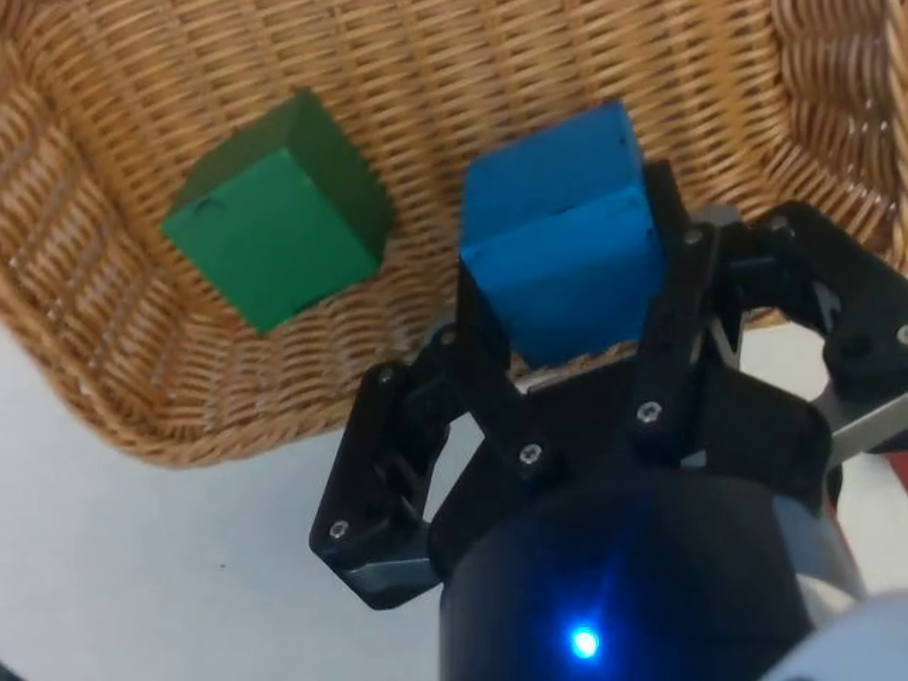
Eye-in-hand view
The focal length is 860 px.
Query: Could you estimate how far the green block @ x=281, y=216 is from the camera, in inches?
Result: 10.4 in.
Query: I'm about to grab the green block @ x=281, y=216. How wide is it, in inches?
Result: Close to 2.6 in.
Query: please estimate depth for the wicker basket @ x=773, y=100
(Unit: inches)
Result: Maybe 11.6 in.
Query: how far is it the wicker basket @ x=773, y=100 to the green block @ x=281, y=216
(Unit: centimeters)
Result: I'd say 17.0 cm.
